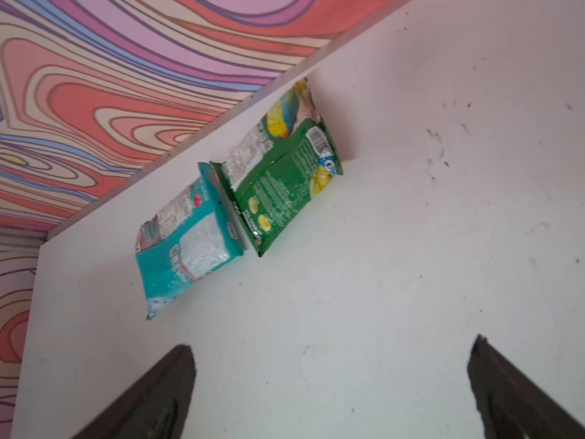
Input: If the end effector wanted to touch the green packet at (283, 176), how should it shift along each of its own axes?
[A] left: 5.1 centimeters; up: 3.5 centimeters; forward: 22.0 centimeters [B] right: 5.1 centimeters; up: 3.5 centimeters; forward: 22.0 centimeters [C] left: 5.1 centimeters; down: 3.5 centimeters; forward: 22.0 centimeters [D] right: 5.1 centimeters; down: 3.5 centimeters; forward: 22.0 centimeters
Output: C
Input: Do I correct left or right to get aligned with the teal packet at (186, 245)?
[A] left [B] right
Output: A
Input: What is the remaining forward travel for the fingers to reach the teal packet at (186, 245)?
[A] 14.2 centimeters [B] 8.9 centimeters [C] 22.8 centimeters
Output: C
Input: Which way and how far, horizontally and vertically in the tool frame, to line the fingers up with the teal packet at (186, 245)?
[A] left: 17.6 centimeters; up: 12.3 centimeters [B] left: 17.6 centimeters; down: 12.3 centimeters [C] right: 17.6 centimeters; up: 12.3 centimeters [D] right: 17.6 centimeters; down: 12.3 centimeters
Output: B
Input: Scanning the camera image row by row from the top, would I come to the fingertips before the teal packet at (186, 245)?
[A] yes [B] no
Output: B
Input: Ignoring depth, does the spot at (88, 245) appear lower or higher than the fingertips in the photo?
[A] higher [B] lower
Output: A
